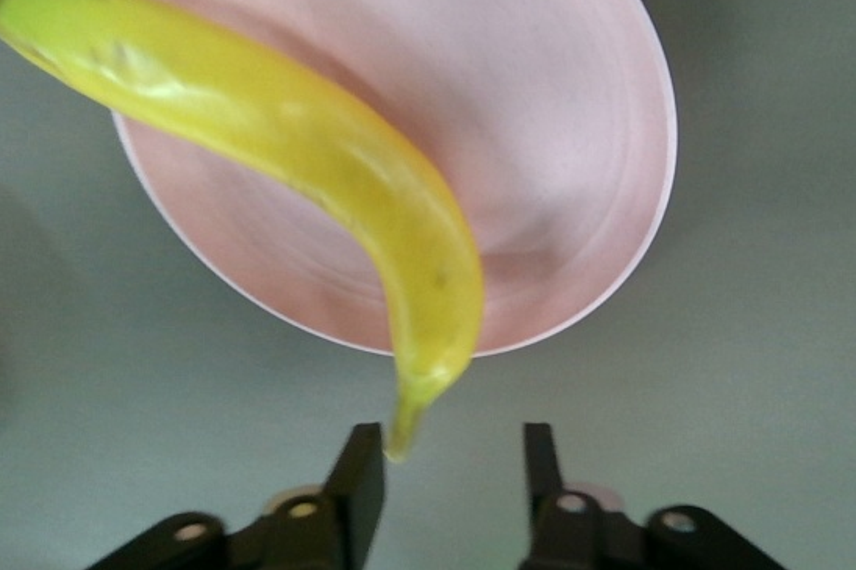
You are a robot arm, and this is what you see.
<question>Would the gripper still be short of the pink plate at (519, 92) after advancing 90 mm in the direction it points?
(A) Yes
(B) No</question>
<answer>(B) No</answer>
<question>my fingertips and the banana at (302, 139), less than 200 mm apart?
(A) No
(B) Yes</question>
<answer>(B) Yes</answer>
<question>In the eye-in-hand camera, how far vertically is the pink plate at (519, 92) from the gripper's approach line?
(A) down: 103 mm
(B) up: 103 mm</question>
<answer>(B) up: 103 mm</answer>
<question>Please say if the pink plate at (519, 92) is on the left or right of the tool.
(A) left
(B) right</question>
<answer>(B) right</answer>
